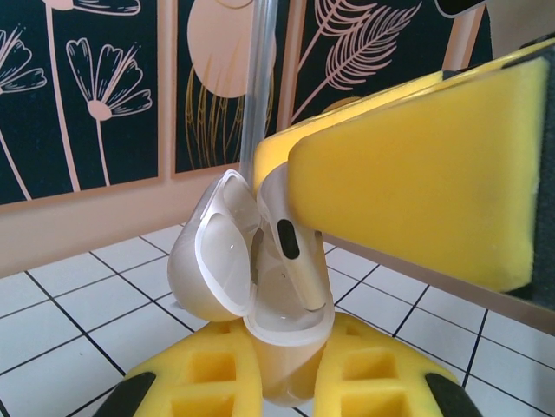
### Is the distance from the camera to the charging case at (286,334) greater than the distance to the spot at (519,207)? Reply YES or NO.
YES.

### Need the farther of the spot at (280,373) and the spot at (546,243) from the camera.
The spot at (280,373).

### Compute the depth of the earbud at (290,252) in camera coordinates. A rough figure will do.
7 cm.

